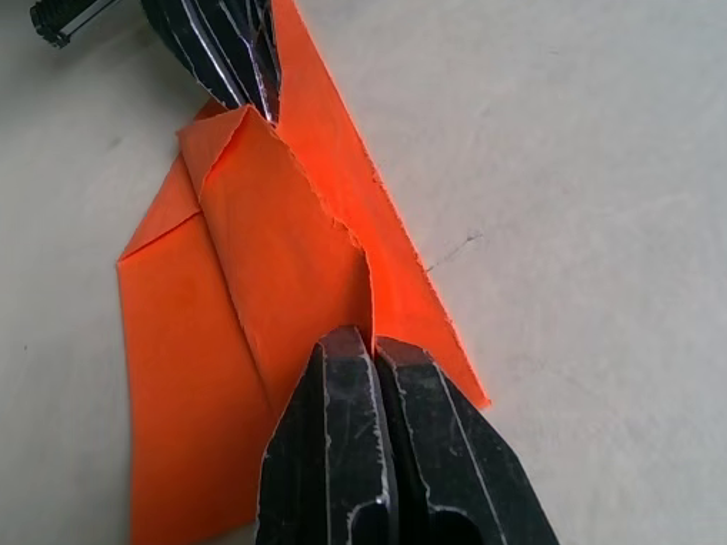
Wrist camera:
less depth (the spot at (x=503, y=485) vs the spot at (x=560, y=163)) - The spot at (x=503, y=485).
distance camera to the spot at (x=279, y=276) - 4.7in.
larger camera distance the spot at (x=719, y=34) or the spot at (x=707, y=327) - The spot at (x=719, y=34).
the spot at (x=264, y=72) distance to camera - 5.7in.
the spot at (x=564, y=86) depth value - 4.8in.
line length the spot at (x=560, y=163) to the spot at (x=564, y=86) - 0.8in.
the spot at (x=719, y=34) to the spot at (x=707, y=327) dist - 2.4in.
